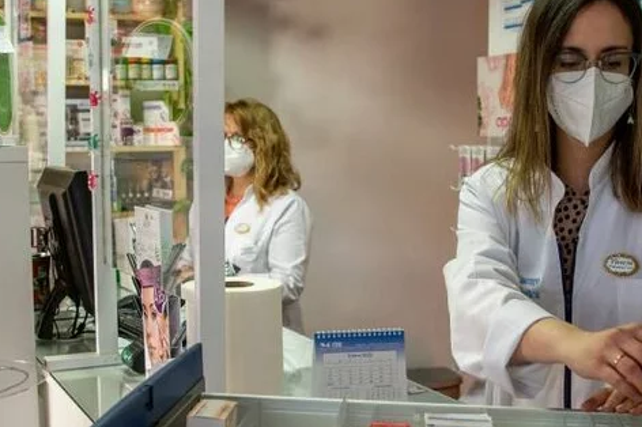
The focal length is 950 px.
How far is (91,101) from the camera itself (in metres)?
2.66

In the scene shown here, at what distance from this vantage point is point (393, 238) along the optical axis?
20.0 feet

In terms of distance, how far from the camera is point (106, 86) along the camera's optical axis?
2647mm

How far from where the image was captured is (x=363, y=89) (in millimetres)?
5915

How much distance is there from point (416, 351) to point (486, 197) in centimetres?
455

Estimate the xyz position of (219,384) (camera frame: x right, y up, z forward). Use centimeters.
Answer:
(-19, -32, 178)

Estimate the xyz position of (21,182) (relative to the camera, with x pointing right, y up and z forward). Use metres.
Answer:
(-0.87, 0.09, 2.80)

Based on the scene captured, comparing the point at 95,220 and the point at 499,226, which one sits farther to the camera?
the point at 95,220

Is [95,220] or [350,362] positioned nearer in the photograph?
[350,362]

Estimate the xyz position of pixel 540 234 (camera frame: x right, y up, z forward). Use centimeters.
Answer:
(39, -4, 169)

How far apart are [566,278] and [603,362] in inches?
22.3

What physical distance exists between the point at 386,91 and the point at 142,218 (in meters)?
3.81

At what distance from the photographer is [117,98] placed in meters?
2.70

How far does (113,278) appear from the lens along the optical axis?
2.78 meters

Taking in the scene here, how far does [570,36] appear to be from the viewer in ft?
5.54

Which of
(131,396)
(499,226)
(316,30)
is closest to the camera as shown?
(131,396)

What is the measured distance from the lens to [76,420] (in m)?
2.39

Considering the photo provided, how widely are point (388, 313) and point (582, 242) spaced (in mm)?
4490

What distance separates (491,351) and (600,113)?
52 cm

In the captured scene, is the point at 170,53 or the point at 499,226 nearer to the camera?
the point at 499,226

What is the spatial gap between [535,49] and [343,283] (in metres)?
4.36

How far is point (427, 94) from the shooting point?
6.06 metres

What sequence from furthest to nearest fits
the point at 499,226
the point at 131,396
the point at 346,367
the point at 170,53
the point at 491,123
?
the point at 491,123, the point at 170,53, the point at 499,226, the point at 346,367, the point at 131,396
